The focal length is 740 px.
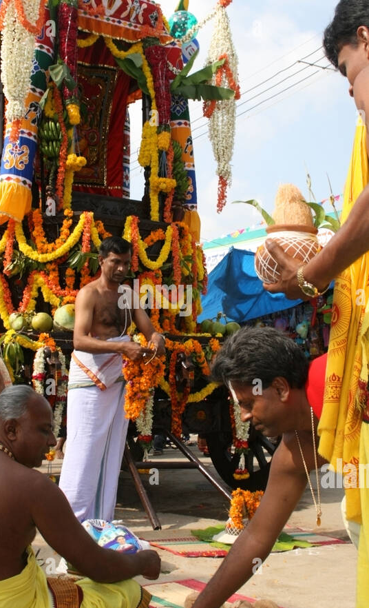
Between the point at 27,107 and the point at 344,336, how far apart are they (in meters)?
5.65

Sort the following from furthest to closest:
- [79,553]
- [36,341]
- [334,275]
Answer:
[36,341] > [79,553] > [334,275]

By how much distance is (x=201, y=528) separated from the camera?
603cm

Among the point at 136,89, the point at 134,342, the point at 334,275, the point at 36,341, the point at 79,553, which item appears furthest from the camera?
the point at 136,89

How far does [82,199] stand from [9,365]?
200 centimetres

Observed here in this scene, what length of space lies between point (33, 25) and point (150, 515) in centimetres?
437

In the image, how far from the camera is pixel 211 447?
23.0ft

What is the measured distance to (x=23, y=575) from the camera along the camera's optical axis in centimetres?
270

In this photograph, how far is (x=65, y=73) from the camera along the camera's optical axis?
6.95 m

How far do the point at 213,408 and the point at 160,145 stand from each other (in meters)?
2.72

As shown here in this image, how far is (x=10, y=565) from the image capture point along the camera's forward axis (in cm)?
268

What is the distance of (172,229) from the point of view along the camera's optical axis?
24.7 feet

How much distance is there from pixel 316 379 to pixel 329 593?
7.50ft

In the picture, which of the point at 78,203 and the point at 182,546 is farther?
the point at 78,203

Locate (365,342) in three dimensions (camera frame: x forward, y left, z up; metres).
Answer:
(1.88, -0.46, -0.10)

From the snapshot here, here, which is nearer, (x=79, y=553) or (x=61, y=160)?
(x=79, y=553)

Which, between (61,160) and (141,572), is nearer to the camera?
(141,572)

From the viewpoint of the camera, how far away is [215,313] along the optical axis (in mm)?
13904

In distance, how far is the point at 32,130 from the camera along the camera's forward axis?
6.96 meters

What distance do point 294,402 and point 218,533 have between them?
12.1 feet

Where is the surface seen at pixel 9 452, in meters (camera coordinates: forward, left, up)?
(2.74, 0.66, -0.56)

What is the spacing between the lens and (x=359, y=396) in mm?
1899

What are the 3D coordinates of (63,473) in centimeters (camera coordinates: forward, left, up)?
(494, 82, -114)
